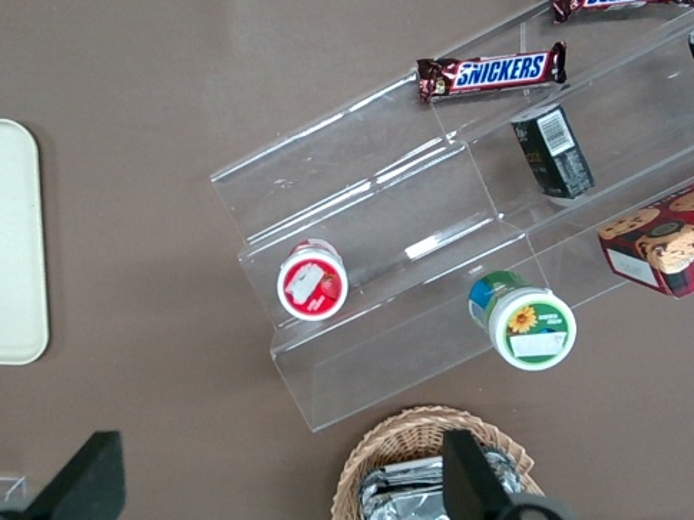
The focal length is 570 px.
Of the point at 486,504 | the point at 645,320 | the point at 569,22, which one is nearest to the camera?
the point at 486,504

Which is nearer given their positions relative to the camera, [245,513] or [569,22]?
[569,22]

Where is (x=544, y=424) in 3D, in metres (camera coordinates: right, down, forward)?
(0.211, 0.177, 0.629)

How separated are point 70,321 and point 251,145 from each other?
10.57 inches

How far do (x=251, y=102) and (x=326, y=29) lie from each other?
10.0 centimetres

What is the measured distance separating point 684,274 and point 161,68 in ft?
1.549

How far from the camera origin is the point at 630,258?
401 mm

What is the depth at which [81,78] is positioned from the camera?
0.544 m

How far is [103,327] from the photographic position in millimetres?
595

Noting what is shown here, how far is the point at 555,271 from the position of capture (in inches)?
19.43

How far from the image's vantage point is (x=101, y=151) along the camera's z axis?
1.833 feet

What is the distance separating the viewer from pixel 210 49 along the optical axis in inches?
21.33

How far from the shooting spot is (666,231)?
1.233 ft

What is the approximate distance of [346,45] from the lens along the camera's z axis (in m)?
0.544

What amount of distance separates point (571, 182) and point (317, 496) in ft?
1.397

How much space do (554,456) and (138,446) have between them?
1.487ft

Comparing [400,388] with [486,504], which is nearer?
[486,504]

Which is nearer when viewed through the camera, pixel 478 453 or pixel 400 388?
pixel 478 453

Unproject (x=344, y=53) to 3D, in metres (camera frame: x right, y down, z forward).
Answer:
(-0.002, -0.200, 0.545)

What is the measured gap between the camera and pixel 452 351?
1.762 ft

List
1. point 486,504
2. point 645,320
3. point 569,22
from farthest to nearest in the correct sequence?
point 645,320
point 569,22
point 486,504

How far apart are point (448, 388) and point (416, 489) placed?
0.359 ft

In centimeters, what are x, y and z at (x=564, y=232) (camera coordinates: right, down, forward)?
(19.9, -2.5, 53.1)
